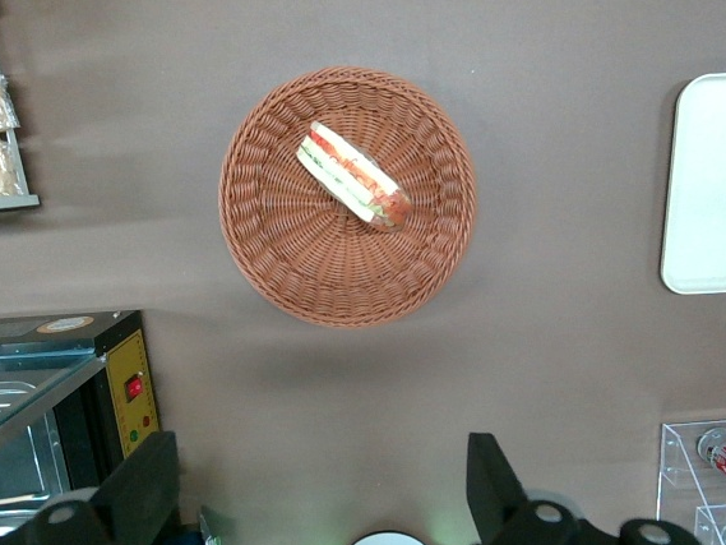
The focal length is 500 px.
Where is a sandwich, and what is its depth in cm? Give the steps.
Location: (354, 175)
Edges: (336, 198), (369, 158)
Span in the image = √((369 - 336)² + (198 - 158)²) = 52 px
Real span ≈ 5.3 cm
Depth = focal length · real span / span in the image = 500 · 5.3 / 52 = 51.0 cm
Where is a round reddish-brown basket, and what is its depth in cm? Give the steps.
Location: (272, 252)
Edges: (347, 68), (347, 326)
Span in the image = 326 - 68 = 258 px
Real span ≈ 28.9 cm
Depth = focal length · real span / span in the image = 500 · 28.9 / 258 = 56.0 cm
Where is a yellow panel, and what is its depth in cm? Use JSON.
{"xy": [132, 383], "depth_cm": 59.9}
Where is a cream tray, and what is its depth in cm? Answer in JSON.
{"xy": [717, 186], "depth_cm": 60.8}
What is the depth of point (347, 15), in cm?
56.8
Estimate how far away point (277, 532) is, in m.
0.722
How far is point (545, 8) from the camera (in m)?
0.566
